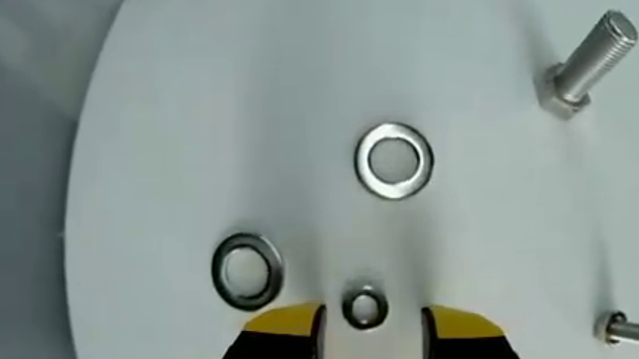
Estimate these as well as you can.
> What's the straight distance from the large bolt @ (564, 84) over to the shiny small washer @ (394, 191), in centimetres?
They're about 10.0 cm apart.
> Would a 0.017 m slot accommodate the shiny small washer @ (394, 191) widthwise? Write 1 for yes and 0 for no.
0
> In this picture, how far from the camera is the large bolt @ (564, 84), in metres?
Its depth is about 0.127 m.
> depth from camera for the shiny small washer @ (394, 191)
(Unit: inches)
Close to 5.2 in.
